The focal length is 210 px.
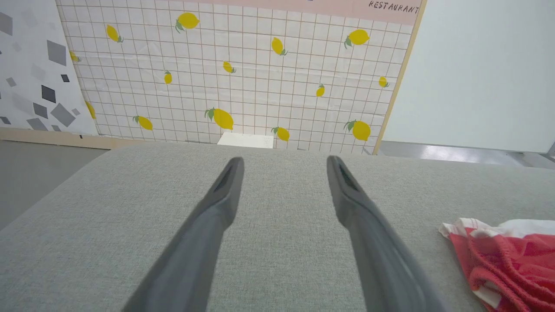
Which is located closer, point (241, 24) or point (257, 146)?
point (241, 24)

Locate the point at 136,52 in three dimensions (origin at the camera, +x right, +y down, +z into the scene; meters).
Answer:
(-0.506, -0.347, 0.756)

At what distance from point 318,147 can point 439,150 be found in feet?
2.367

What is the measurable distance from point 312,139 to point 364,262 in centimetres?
87.0

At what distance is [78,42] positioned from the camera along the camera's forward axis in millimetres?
737

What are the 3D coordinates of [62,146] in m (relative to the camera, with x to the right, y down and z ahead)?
(-1.018, -0.003, 0.970)

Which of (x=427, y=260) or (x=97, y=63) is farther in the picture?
(x=97, y=63)

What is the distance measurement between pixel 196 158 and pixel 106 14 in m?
0.733

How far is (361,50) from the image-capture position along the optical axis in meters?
0.748

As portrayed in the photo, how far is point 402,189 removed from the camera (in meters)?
0.305

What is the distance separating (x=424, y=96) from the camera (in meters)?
1.004

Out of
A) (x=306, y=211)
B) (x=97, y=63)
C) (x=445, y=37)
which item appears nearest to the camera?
(x=306, y=211)

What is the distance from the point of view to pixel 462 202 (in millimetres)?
288

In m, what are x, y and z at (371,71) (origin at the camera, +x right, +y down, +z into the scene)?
(0.356, -0.282, 0.782)

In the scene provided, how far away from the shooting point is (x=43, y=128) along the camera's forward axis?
3.047 feet

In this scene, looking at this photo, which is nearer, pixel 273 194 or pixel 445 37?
pixel 273 194

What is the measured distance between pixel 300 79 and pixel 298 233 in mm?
675

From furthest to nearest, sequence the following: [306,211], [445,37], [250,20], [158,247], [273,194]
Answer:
[445,37]
[250,20]
[273,194]
[306,211]
[158,247]

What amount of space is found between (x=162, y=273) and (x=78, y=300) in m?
0.188

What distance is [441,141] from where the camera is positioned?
1.122m

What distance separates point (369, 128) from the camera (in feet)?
2.926

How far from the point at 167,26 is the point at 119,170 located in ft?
2.013

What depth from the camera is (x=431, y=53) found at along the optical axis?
2.983ft
